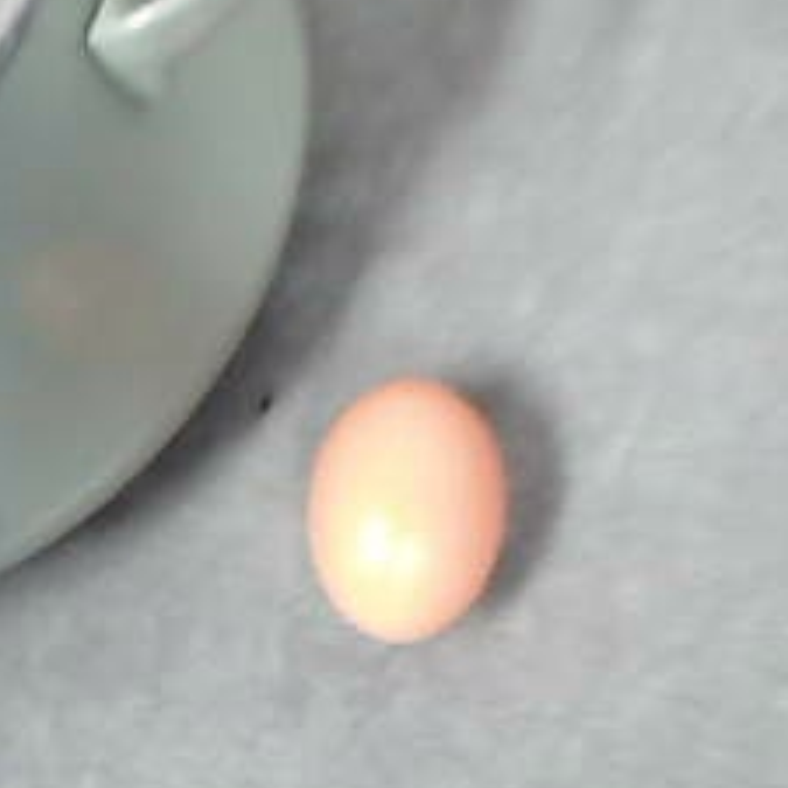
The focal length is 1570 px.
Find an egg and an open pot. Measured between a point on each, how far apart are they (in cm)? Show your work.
Egg: pixel (408, 509), depth ≈ 33.2 cm
Open pot: pixel (47, 302), depth ≈ 31.2 cm
Offset across the image ≈ 8.3 cm
Depth offset = 33.2 − 31.2 = 2.0 cm
Straight-line distance = √(offset across the image² + depth offset²) = √(8.3² + 2.0²) = 8.5 cm
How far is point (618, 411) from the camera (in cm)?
36.6
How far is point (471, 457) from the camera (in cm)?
33.9
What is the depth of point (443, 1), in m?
0.421
